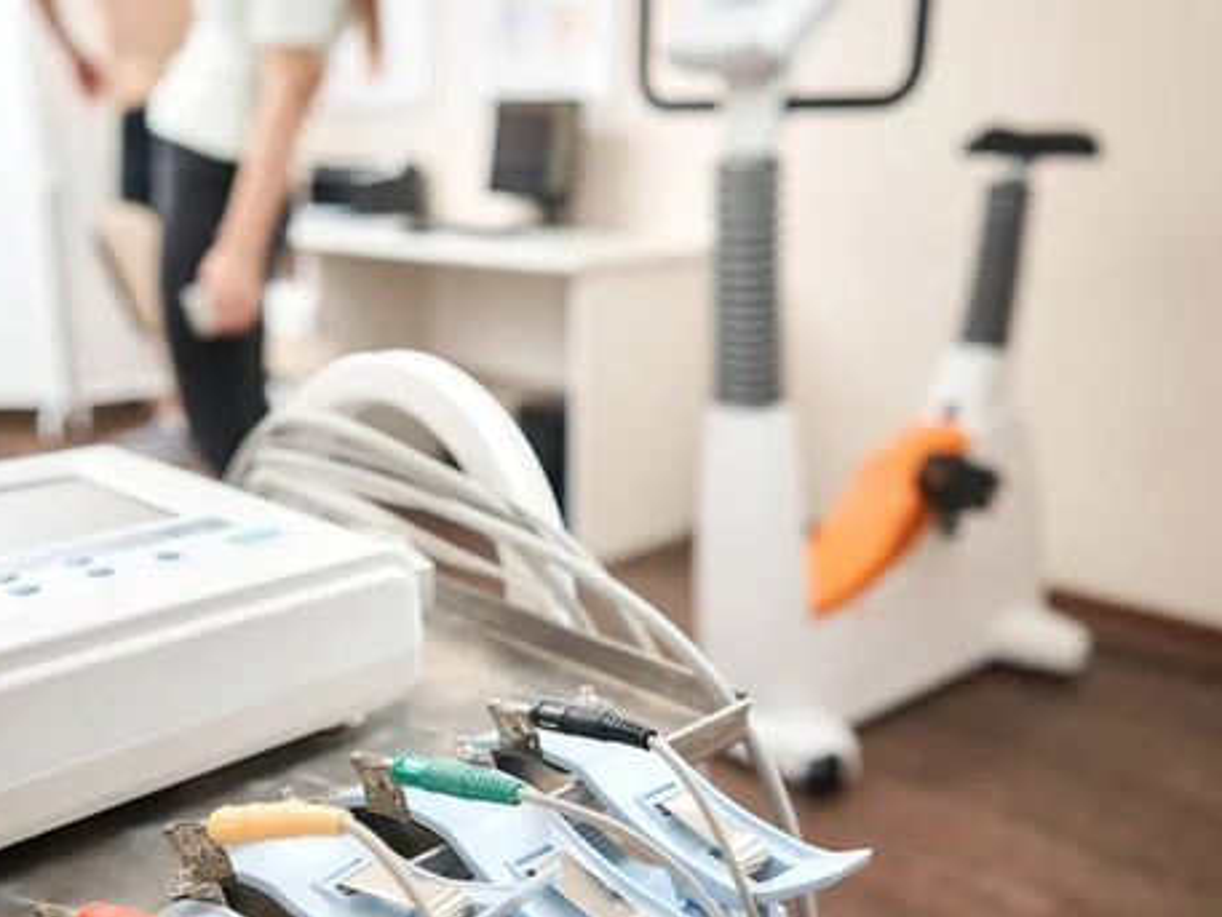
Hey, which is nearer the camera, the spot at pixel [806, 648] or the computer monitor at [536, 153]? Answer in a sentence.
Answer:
The closer one is the spot at pixel [806, 648].
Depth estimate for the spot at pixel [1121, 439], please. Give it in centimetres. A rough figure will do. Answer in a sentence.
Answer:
The camera is 376 centimeters from the spot at pixel [1121, 439].
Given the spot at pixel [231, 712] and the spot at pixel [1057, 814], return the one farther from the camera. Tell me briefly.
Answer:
Probably the spot at pixel [1057, 814].
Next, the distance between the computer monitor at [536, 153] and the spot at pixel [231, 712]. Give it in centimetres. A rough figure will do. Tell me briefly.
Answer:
Roughly 370 centimeters in a straight line.
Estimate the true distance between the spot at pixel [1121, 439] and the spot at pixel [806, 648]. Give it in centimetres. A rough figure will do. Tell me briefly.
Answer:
Roughly 112 centimeters in a straight line.
